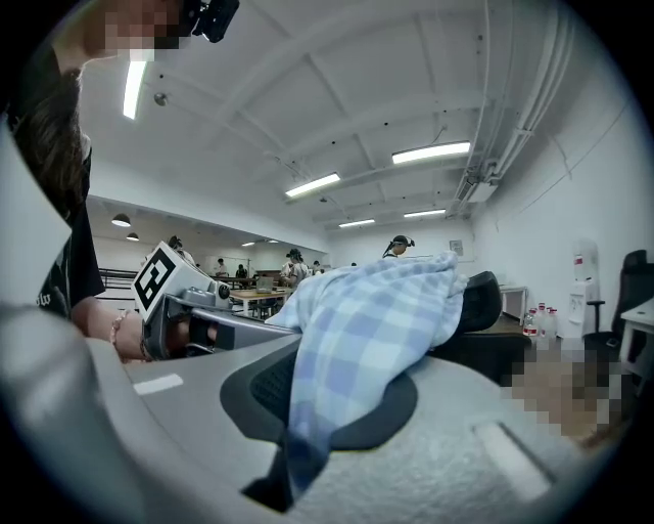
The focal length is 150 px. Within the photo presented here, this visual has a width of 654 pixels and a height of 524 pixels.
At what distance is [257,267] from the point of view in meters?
5.374

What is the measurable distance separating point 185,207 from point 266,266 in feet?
10.813

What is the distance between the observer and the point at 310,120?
206.3 cm

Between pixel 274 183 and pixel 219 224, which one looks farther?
pixel 274 183

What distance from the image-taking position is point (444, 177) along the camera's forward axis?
2967mm

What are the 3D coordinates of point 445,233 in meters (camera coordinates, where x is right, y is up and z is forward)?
(3.916, 0.821, 4.288)

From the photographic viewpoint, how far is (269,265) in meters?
5.227

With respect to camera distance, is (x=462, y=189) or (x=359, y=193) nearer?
(x=462, y=189)

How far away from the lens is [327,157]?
2910mm

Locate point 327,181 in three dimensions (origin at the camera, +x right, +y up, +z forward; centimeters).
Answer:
(3.5, 138.5, 259.6)

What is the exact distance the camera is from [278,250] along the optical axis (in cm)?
515.7

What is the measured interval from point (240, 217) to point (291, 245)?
1.877m

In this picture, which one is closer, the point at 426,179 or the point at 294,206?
the point at 426,179

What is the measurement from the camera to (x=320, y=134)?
7.743ft

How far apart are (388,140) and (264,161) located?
2580mm

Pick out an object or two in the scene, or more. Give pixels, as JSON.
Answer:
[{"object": "headrest", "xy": [480, 302]}, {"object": "cloth", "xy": [359, 328]}]

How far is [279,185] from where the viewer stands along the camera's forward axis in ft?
12.557

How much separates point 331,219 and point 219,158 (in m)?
3.780
